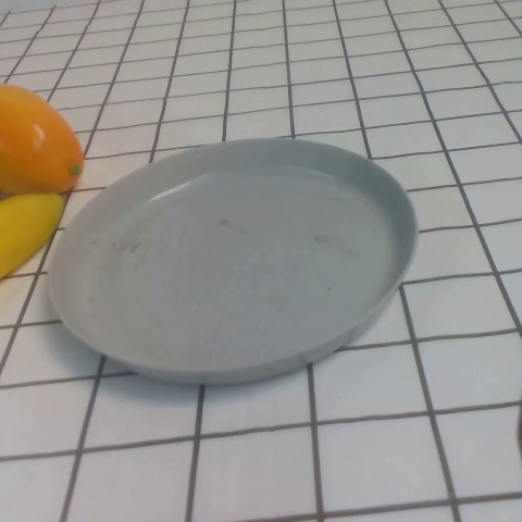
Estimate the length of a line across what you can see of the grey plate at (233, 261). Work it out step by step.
Actual size ≈ 18.9 cm
Edges: (50, 294), (416, 230)
Size in pixels = √((416 - 50)² + (294 - 230)²) = 372 px
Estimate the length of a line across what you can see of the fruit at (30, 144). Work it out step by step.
Actual size ≈ 6.0 cm
Edges: (30, 92), (30, 191)
Size in pixels = 191 - 92 = 99 px
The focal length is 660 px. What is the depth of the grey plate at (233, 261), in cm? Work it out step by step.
Depth = focal length × actual size / size in pixels = 660 × 18.9 / 372 = 33.5 cm
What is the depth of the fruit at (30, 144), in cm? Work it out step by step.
Depth = focal length × actual size / size in pixels = 660 × 6.0 / 99 = 40.0 cm
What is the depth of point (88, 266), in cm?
36.3
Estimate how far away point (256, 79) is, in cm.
51.9
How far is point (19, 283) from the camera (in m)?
0.36
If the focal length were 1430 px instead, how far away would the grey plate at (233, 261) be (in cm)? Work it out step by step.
Depth = focal length × actual size / size in pixels = 1430 × 18.9 / 372 = 72.7 cm
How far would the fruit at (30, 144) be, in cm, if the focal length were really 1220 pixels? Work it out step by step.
Depth = focal length × actual size / size in pixels = 1220 × 6.0 / 99 = 73.9 cm
